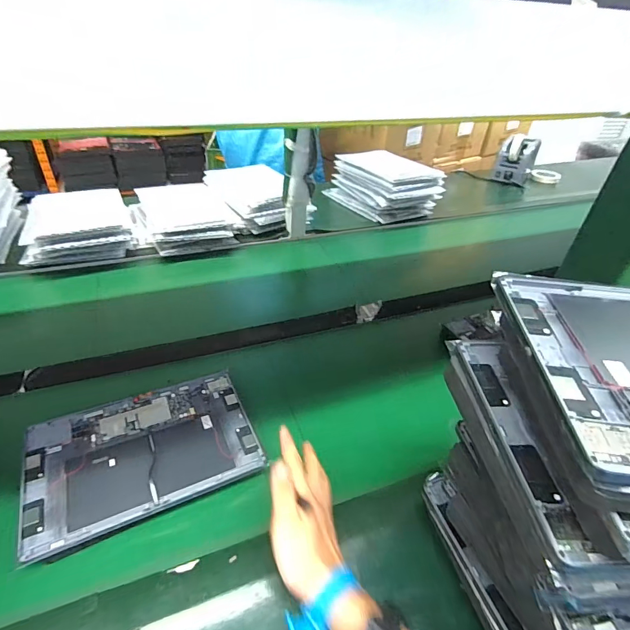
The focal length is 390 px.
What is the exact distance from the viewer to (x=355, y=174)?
112.2 centimetres

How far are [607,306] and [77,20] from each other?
3.027 ft

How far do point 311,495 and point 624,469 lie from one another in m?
0.27

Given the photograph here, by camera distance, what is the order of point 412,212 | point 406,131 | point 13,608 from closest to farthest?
point 13,608, point 412,212, point 406,131

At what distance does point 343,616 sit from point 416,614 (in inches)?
4.76

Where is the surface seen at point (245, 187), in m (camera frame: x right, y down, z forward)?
(-0.185, -0.342, 1.043)

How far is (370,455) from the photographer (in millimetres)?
483

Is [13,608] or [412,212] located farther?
[412,212]

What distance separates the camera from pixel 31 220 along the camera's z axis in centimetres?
82.4

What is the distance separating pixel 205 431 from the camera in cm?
49.6

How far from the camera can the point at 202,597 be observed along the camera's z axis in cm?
37.1

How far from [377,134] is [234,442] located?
4.014ft

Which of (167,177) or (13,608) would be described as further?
(167,177)

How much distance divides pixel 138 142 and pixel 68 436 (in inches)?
96.57

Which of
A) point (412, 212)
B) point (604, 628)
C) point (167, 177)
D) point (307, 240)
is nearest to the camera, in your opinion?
point (604, 628)

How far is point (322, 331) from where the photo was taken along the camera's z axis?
2.341 feet

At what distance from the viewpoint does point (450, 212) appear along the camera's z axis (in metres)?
1.76

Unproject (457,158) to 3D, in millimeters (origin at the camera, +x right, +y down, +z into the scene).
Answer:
(612, -672, 1686)

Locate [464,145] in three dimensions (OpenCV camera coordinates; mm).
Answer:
(624, -713, 1648)

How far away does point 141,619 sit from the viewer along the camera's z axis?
357 mm

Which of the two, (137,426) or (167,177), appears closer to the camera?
(137,426)

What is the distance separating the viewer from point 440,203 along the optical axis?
175.9 cm

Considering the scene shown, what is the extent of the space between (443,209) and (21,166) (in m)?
2.23
